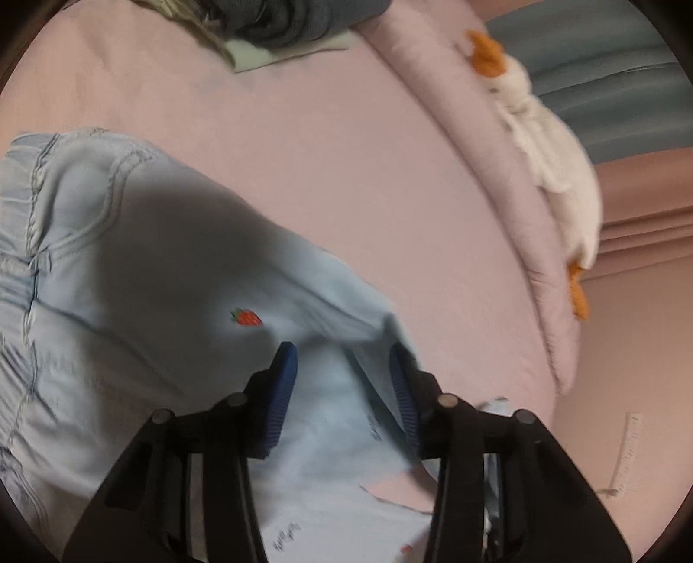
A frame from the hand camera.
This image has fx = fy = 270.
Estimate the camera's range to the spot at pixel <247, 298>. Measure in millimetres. ~149 millimetres
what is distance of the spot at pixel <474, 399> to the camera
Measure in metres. ~0.301 metres
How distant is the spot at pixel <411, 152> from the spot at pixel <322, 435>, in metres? ~0.298 metres
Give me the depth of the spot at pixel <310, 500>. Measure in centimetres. ~15.1 centimetres
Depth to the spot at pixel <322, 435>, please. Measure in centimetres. ~16.7 centimetres
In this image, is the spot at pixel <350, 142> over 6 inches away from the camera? Yes
